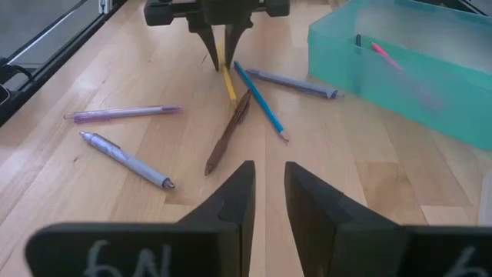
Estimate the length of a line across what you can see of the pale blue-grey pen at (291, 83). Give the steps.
Actual size ≈ 13.8 cm
Opposite edges: (246, 71), (340, 96)
Size in pixels = √((340 − 246)² + (96 − 71)²) = 97 px
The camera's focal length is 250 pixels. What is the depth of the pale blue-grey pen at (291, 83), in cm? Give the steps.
Depth = focal length × actual size ÷ size in pixels = 250 × 13.8 ÷ 97 = 35.6 cm
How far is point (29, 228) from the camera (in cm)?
21.8
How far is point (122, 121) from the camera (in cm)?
30.9
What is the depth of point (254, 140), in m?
0.284
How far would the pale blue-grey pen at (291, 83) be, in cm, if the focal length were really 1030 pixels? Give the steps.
Depth = focal length × actual size ÷ size in pixels = 1030 × 13.8 ÷ 97 = 146.5 cm
